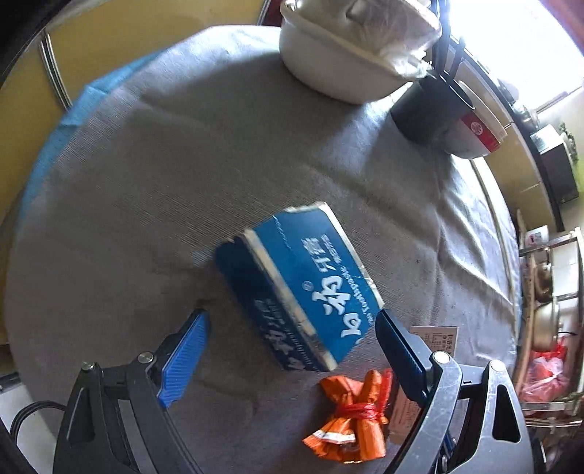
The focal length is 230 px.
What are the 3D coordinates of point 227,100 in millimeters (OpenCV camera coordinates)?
(-59, -139, 167)

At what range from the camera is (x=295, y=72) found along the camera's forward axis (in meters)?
0.19

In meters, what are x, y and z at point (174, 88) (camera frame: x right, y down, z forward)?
(-0.112, -0.155, 0.151)

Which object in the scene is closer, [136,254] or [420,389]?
[420,389]

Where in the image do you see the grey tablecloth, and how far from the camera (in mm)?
[153, 189], 133 mm

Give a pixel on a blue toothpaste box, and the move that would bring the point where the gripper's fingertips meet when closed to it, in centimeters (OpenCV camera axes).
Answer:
(303, 288), offset (0.6, -1.6, -1.7)

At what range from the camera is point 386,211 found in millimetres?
197

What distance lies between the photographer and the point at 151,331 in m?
0.12

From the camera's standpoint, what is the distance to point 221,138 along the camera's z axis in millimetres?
158

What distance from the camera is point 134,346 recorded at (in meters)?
0.11

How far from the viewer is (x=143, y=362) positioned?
65 millimetres

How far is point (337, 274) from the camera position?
0.402 ft

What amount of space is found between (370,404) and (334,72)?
284 millimetres

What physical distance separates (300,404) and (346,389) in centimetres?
3.5

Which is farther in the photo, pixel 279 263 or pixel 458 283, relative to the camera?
pixel 458 283

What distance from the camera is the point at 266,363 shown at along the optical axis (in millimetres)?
135

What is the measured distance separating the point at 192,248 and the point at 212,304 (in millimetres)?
39

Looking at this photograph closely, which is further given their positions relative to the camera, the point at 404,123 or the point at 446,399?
the point at 404,123

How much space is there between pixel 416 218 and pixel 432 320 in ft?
0.36
